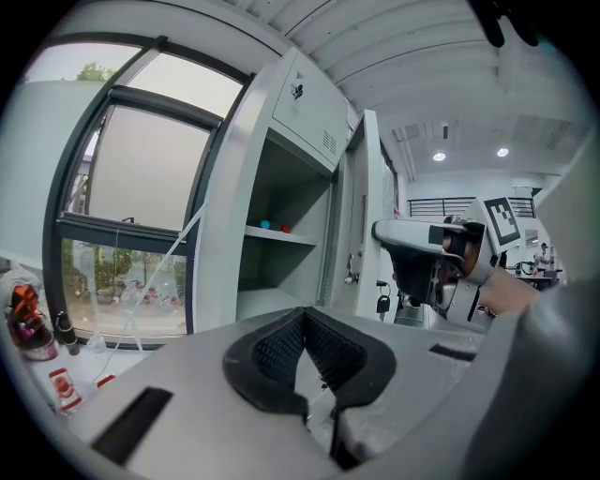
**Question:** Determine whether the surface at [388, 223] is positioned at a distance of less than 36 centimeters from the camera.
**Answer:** Yes.

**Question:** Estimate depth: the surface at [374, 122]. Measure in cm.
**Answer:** 17.5 centimeters.

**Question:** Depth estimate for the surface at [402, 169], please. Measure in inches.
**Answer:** 182.1 inches.

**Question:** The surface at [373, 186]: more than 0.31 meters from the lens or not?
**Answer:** No.

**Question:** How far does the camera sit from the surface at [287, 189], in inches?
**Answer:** 24.1 inches.

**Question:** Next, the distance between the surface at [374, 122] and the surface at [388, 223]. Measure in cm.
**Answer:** 17.5 centimeters.

